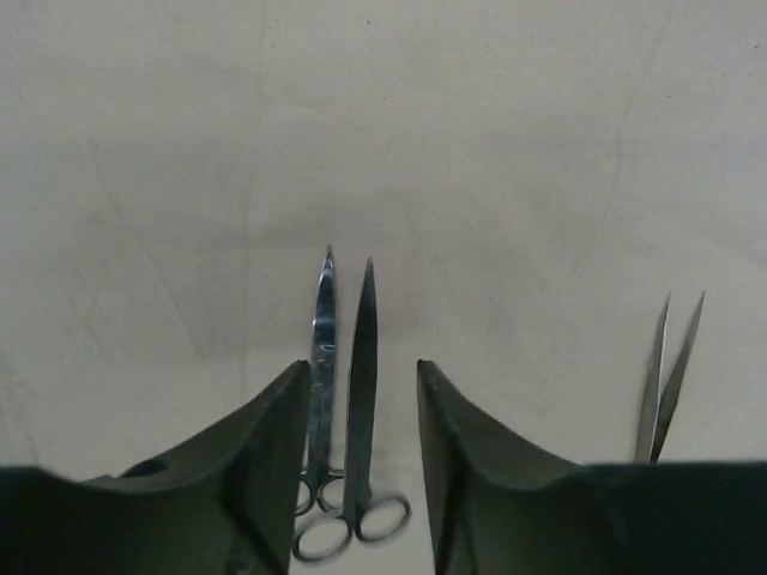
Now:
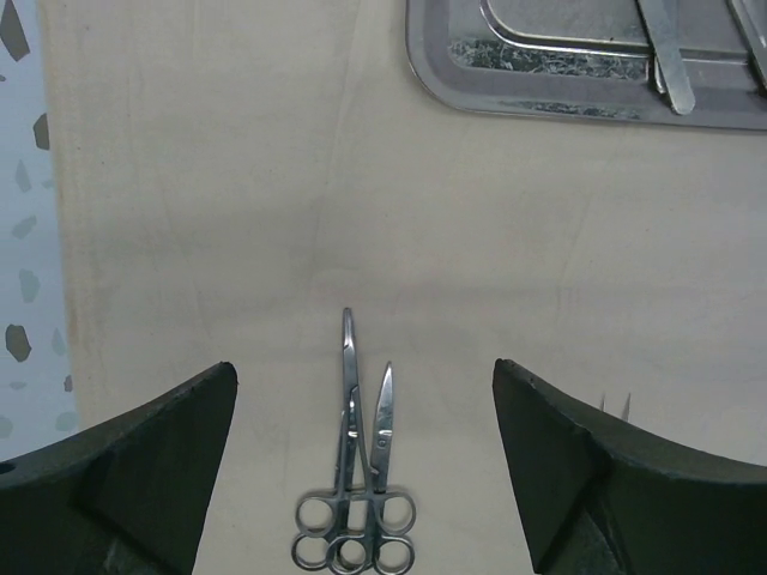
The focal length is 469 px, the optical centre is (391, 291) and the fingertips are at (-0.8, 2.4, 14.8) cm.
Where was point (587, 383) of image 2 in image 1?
[654, 280]
